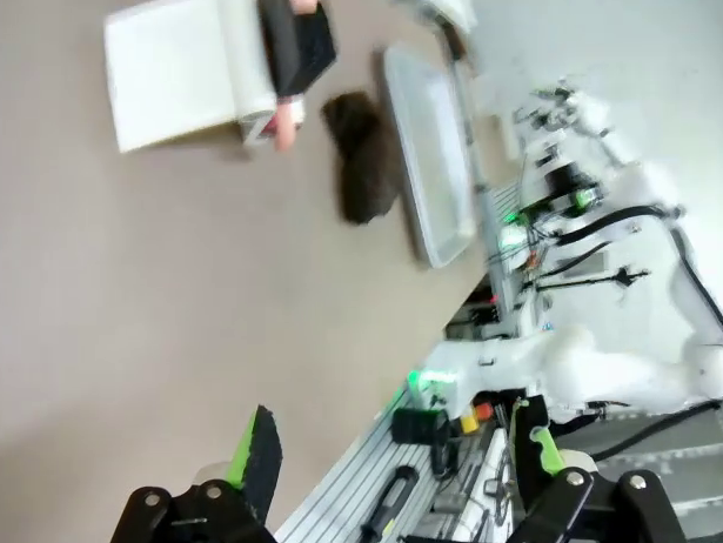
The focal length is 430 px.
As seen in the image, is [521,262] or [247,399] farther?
[521,262]

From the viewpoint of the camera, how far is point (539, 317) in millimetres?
2452

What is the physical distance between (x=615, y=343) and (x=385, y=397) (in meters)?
3.570

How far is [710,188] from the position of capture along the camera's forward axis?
8.776 feet

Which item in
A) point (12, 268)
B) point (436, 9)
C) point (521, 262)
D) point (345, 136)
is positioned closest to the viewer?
point (12, 268)

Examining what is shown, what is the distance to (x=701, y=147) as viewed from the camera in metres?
2.634

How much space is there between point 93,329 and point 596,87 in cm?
382.9

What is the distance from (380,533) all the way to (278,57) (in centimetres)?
77.5

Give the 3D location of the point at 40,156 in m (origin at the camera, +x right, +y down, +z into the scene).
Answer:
(-0.195, -0.070, 0.200)

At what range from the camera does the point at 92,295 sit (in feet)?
0.751

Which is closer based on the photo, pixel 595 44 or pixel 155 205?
pixel 155 205

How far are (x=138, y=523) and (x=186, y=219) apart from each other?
26.3cm

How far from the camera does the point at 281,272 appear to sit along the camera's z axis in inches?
15.32

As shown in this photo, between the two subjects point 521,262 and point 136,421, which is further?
point 521,262

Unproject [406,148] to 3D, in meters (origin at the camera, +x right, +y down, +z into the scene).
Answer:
(0.066, -0.180, 0.607)

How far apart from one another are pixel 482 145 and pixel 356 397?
5.874 ft

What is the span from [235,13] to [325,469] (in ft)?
1.365

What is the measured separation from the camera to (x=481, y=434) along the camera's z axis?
1.172 meters

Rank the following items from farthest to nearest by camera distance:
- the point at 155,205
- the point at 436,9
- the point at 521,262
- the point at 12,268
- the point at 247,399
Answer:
the point at 521,262, the point at 436,9, the point at 247,399, the point at 155,205, the point at 12,268

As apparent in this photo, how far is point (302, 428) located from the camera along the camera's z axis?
0.387 m

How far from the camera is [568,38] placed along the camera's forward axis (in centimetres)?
294.6

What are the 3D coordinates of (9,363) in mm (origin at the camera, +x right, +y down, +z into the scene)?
(-195, 51, 175)

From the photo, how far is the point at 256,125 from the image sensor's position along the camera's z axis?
1.010 ft
